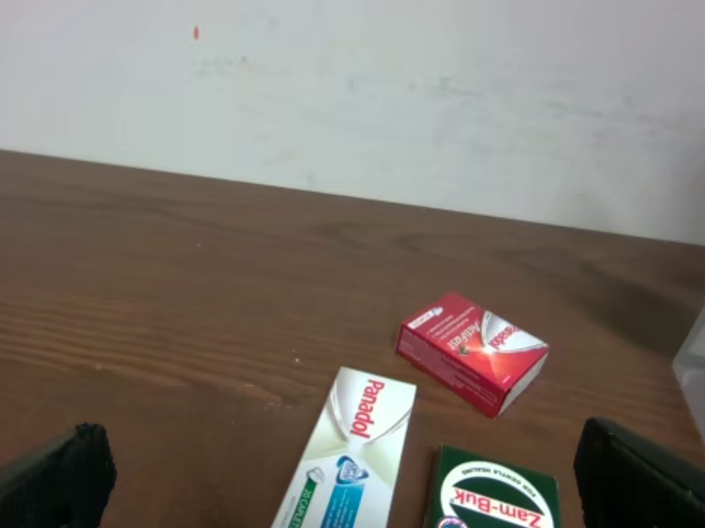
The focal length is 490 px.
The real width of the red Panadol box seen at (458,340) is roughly 3 in.
